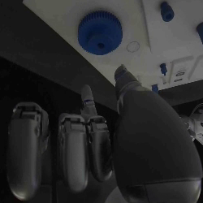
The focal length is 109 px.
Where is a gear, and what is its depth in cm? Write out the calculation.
Position in the image: (100, 32)
Edges: (99, 10), (99, 55)
Span in the image = 55 - 10 = 45 px
Actual span ≈ 5.1 cm
Distance = focal length × actual span / span in the image = 109 × 5.1 / 45 = 12.4 cm
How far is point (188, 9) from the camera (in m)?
0.092
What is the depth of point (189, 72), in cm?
26.3
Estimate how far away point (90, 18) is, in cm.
11.0
